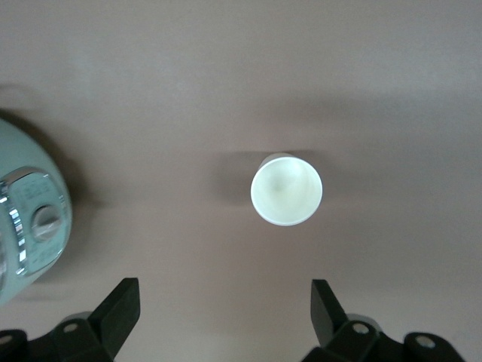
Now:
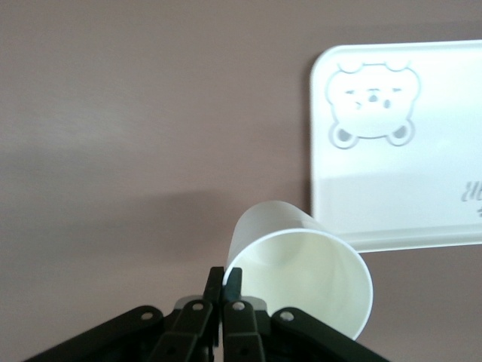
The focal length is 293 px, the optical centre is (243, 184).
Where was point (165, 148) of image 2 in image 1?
[402, 91]
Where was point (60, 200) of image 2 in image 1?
[305, 128]
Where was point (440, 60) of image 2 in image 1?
out of view
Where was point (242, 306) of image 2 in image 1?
on the gripper
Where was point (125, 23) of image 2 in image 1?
out of view
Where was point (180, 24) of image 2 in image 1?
out of view
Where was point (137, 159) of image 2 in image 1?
[377, 99]
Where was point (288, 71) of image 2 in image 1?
out of view
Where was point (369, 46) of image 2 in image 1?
out of view
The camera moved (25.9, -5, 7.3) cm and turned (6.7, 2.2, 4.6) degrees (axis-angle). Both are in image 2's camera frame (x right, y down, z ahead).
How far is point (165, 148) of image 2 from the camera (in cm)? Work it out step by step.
Match in image 1: (402, 91)
Lens distortion: small
With the camera's turn undone = (402, 91) rotated by (-6.7, -2.2, -4.6) degrees = (377, 118)
Disparity in x = 377 - 165 = 212 px
Pixels from centre = 377 - 243 = 134 px
Depth = (focal length × move right - pixels from centre × move ahead) / disparity = (293 × 25.9 - 134 × 7.3) / 212 = (7588.7 - 978.2) / 212 = 6610.5 / 212 = 31.2 cm
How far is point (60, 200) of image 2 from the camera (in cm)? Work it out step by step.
Match in image 1: (305, 128)
Lens distortion: small
With the camera's turn undone = (305, 128) rotated by (-6.7, -2.2, -4.6) degrees = (289, 159)
Disparity in x = 289 - 60 = 229 px
Pixels from centre = 289 - 243 = 46 px
Depth = (focal length × move right - pixels from centre × move ahead) / disparity = (293 × 25.9 - 46 × 7.3) / 229 = (7588.7 - 335.8) / 229 = 7252.9 / 229 = 31.7 cm
